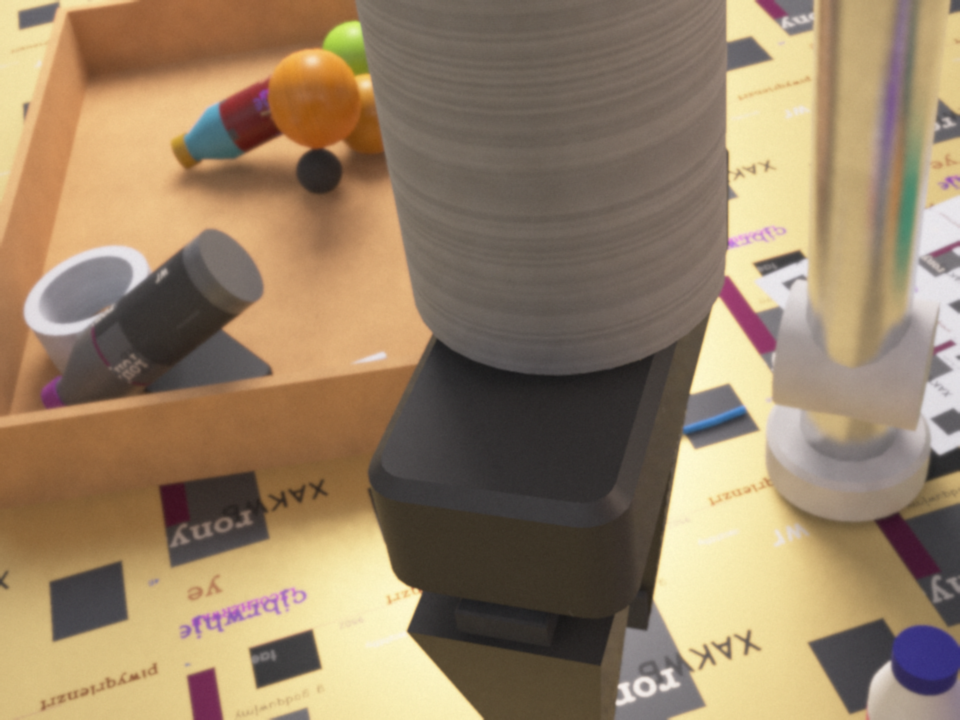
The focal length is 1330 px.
**Question:** What's the camera's distance to the bottle at [159, 322] in centimetres?
**Answer:** 87.6 centimeters.

**Question:** How far back is the point at [34, 308] relative to the point at [477, 555], as seen by the camera in centimetres?
**Answer:** 77.8 centimeters.

**Question:** Work out how far the point at [12, 146] is from the camera's viewpoint. [centimetres]
**Answer:** 127.2 centimeters.

**Question:** Estimate the camera's range to the ball at [319, 171]. [centimetres]
**Answer:** 111.9 centimeters.

**Question:** Estimate the camera's range to the point at [300, 23]. [centimetres]
**Answer:** 133.6 centimeters.

